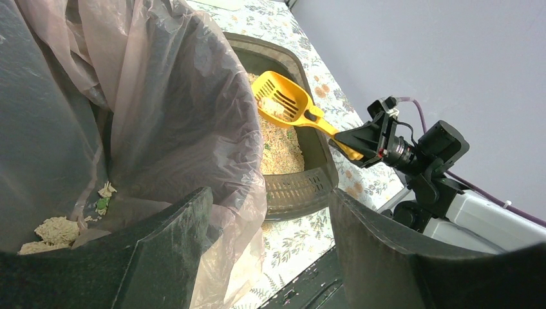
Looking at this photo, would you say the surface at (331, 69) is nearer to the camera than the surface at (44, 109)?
no

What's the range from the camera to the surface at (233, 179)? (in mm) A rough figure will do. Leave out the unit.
176

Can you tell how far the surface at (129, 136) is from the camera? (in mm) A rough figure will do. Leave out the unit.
289

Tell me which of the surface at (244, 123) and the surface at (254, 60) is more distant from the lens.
surface at (254, 60)

